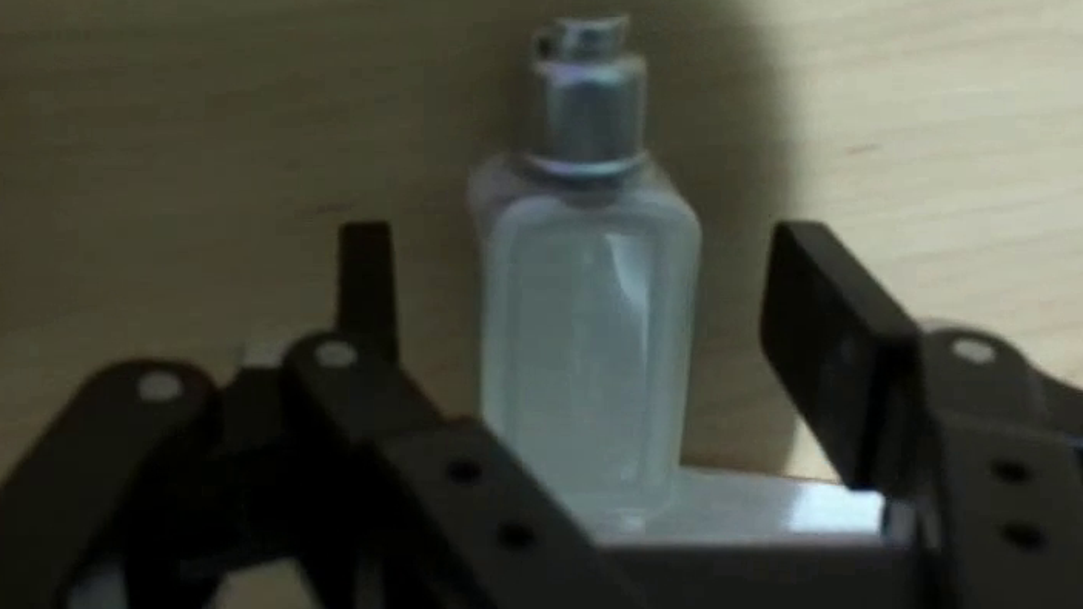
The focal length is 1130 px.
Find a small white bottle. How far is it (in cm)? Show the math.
Location: (590, 233)
Edge pixels: (484, 280), (697, 268)
Span in pixels = √((697 - 484)² + (280 - 268)²) = 213 px
Physical span ≈ 3.0 cm
Distance from the camera = focal length · physical span / span in pixels = 1130 · 3.0 / 213 = 15.9 cm
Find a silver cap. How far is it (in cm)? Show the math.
Location: (590, 74)
Edge pixels: (584, 179), (587, 19)
Span in pixels = √((587 - 584)² + (179 - 19)²) = 160 px
Physical span ≈ 2.1 cm
Distance from the camera = focal length · physical span / span in pixels = 1130 · 2.1 / 160 = 14.8 cm
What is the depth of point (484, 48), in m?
0.17
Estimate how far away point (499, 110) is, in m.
0.17
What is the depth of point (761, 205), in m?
0.18
